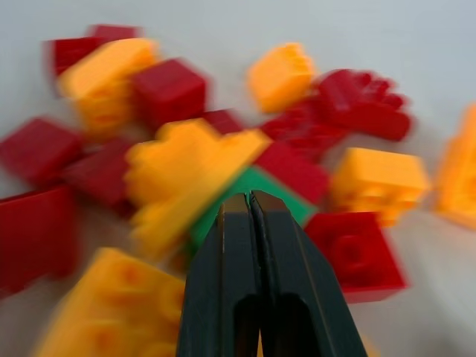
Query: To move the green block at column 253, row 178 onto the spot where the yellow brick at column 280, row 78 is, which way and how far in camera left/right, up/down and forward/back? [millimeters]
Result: right: 18 millimeters; up: 56 millimeters; forward: 48 millimeters
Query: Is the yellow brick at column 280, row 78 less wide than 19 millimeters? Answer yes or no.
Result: no
